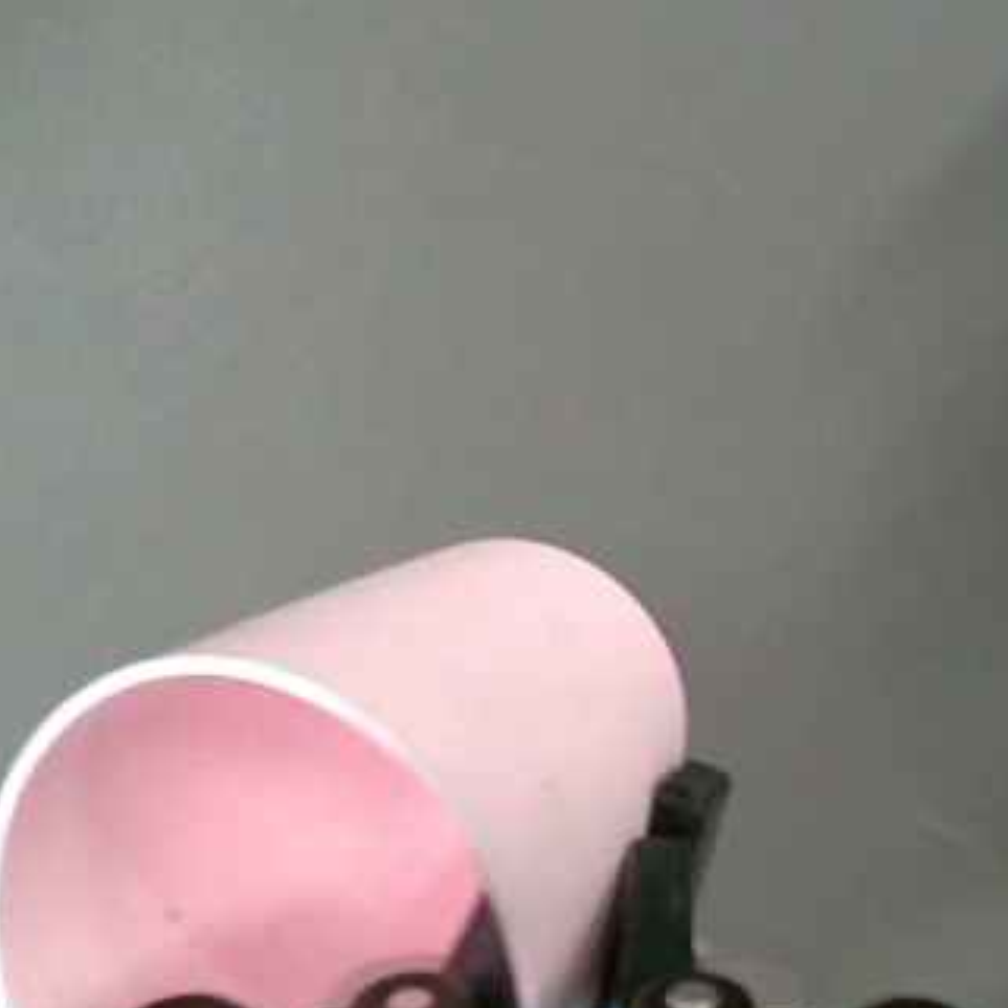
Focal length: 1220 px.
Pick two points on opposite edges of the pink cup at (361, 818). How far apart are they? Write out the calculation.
True size ≈ 7.4 cm
Edge pixels: (13, 765), (621, 858)
Apparent size = √((621 − 13)² + (858 − 765)²) = 615 px
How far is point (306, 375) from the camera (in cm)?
54.6
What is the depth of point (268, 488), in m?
0.566
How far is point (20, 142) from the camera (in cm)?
50.4
